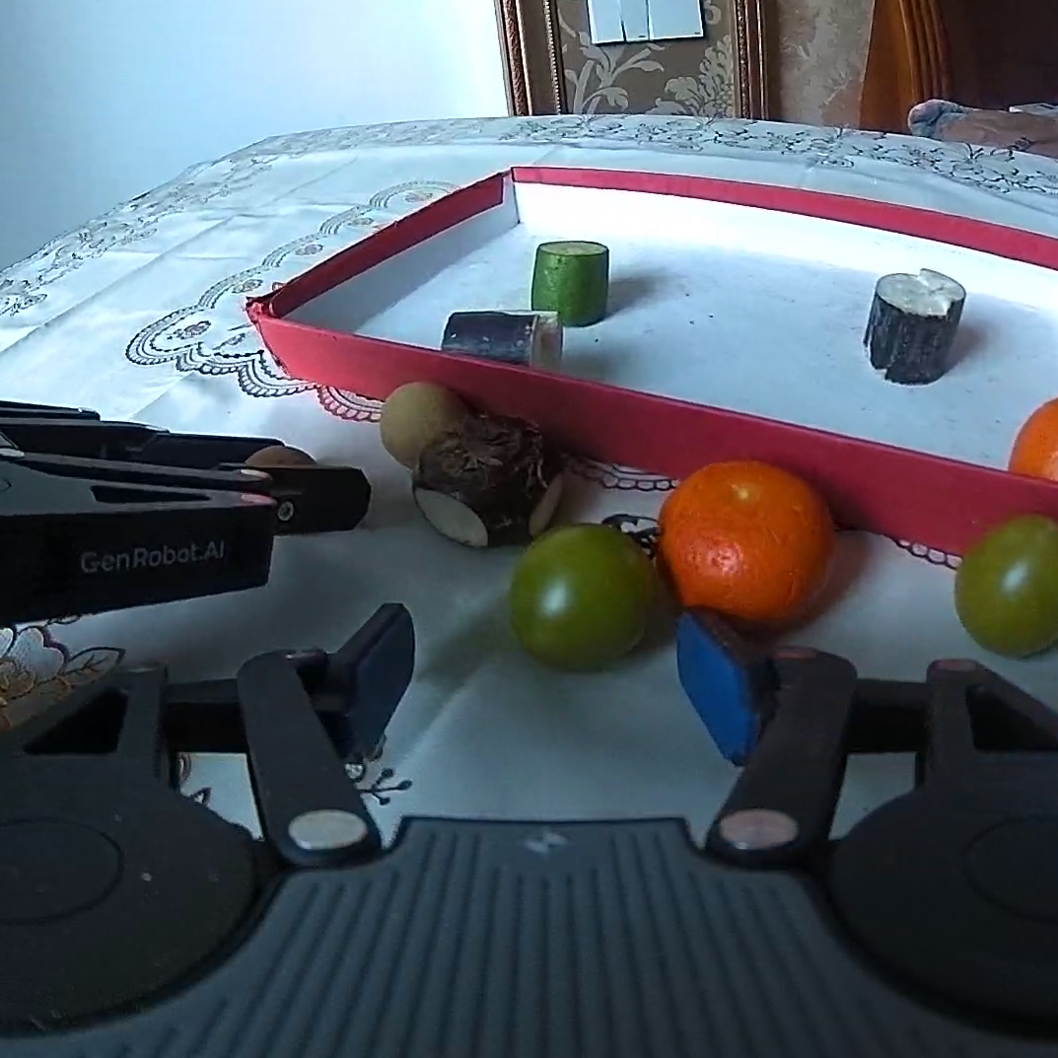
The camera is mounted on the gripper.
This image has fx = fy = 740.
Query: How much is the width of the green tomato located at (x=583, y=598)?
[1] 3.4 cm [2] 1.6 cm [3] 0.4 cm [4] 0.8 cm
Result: 1
